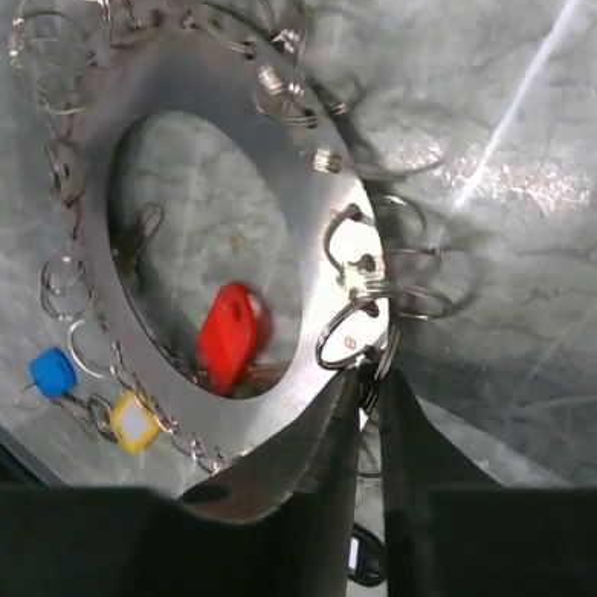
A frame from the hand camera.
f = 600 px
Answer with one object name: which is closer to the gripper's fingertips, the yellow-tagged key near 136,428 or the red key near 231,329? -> red key
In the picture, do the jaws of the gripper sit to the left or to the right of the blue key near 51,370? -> right
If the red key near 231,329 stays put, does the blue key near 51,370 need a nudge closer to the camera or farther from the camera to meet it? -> closer
